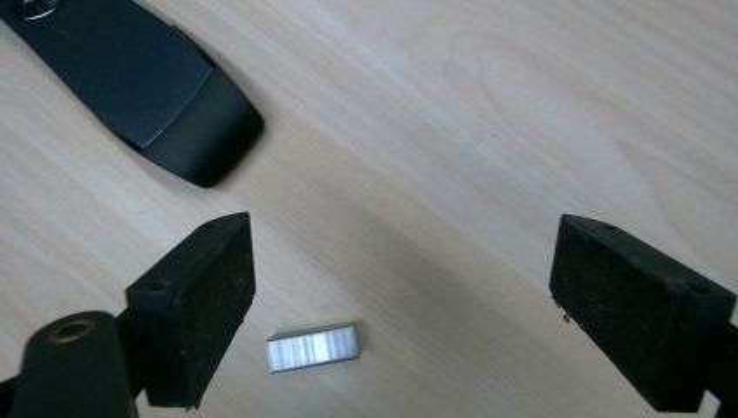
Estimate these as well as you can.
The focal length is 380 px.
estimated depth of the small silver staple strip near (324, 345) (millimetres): 140
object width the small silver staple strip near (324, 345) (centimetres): 1.3
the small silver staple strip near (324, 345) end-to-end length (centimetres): 3.3
